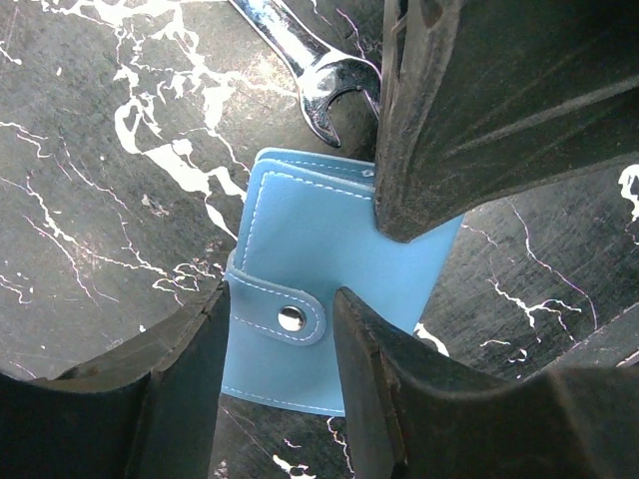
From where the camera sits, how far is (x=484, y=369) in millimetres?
209

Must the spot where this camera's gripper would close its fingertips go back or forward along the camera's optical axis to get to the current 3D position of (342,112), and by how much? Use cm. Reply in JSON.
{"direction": "forward", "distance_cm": 3.1}

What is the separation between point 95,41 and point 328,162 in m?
0.112

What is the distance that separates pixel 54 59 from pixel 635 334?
28.6cm

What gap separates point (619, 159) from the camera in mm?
98

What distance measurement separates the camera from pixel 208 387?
0.117 metres

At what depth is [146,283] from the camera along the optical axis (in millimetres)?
194

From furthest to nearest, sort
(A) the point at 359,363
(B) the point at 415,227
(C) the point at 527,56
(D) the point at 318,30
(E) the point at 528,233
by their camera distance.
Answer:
1. (E) the point at 528,233
2. (D) the point at 318,30
3. (B) the point at 415,227
4. (A) the point at 359,363
5. (C) the point at 527,56

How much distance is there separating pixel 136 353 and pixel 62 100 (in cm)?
14.2

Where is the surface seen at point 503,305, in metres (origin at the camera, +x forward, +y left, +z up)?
(0.203, -0.083, -0.030)

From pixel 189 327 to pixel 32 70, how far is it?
14.7 centimetres

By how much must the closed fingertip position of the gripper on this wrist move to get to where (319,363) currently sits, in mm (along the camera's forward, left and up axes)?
(15, -14, -28)

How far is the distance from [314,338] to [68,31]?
15.8cm

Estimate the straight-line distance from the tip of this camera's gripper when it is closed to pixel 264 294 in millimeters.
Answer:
5

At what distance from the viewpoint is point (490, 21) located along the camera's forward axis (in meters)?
0.075

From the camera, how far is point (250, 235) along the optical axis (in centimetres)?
14.4

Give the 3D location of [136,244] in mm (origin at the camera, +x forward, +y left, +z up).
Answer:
(190, 83, -3)

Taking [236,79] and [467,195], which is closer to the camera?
[467,195]

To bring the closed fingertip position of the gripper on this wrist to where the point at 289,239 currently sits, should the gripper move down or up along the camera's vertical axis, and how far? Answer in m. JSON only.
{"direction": "up", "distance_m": 0.019}

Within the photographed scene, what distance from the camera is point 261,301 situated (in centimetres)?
15.0

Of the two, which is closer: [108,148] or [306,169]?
[306,169]

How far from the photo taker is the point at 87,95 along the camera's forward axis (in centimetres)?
17.5

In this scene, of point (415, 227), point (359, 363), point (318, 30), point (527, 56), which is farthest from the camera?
point (318, 30)

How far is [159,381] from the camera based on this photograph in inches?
2.82

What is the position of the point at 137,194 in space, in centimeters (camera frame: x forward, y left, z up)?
(18.5, 8.0, 2.0)

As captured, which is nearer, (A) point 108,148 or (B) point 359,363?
(B) point 359,363
